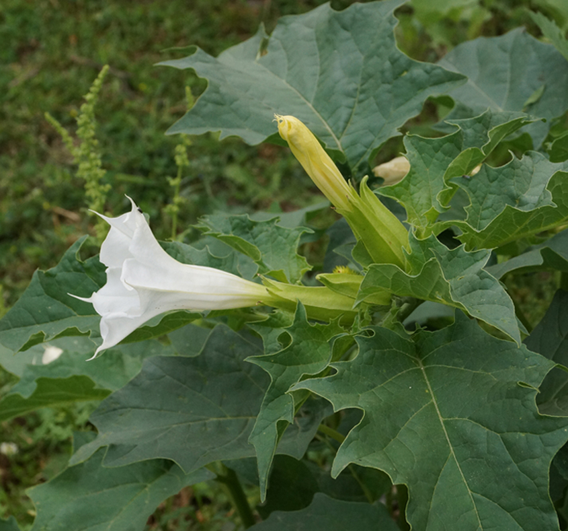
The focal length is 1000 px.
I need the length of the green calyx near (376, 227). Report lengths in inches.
1.2 in
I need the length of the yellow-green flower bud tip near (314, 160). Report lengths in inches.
1.4 in
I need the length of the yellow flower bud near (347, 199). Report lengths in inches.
2.5 in
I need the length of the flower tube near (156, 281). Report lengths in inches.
2.3 in
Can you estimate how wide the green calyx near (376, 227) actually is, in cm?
1.4 cm
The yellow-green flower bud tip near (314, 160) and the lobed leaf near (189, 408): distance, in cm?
10.2 cm
